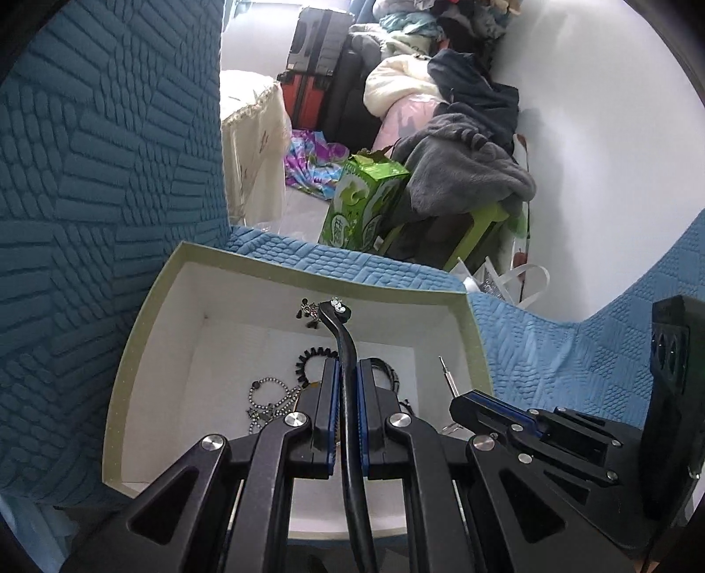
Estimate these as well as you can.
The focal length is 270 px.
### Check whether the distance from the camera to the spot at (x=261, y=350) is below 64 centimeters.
yes

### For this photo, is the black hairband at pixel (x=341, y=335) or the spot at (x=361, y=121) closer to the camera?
It's the black hairband at pixel (x=341, y=335).

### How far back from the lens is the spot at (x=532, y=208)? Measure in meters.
Close to 0.747 meters.

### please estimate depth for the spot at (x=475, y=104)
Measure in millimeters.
About 656 millimeters from the camera.

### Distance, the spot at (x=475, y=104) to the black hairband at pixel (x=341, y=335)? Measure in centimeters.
About 93.0 centimeters.

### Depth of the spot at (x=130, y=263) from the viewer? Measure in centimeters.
Approximately 14.8 centimeters.

